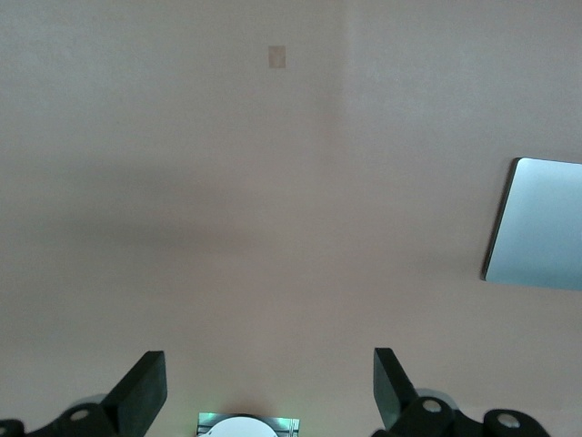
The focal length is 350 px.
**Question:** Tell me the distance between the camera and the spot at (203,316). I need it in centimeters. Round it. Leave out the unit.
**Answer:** 61

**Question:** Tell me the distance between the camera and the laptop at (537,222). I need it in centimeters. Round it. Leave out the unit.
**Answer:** 57

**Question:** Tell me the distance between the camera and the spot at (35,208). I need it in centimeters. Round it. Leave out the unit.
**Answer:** 55

